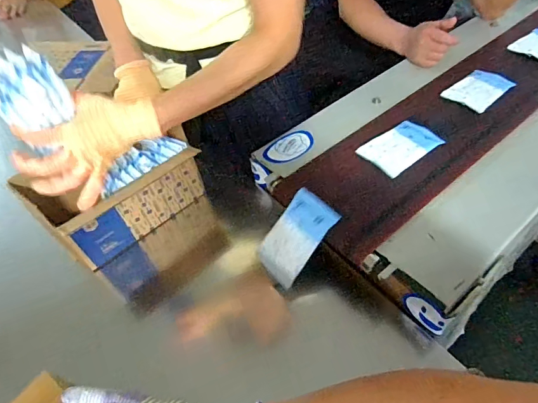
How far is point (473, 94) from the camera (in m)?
0.768
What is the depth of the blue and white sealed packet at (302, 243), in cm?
61.2
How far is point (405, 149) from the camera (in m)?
0.681
